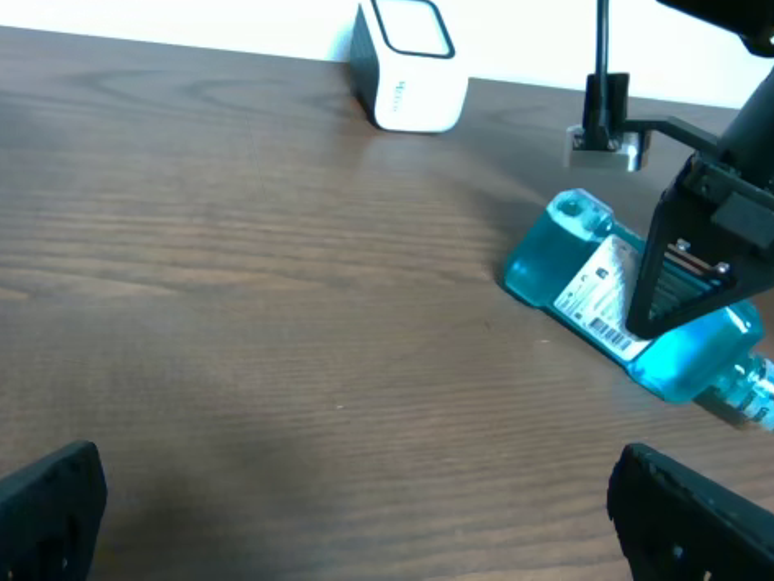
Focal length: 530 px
Laterally, the blue mouthwash bottle seen at (573,262) lies away from the gripper tips by one hundred thirty-four millimetres to the right.
In the gripper's forward direction, the gap from the tips to the blue mouthwash bottle seen at (573,262) measures two hundred twenty-seven millimetres.
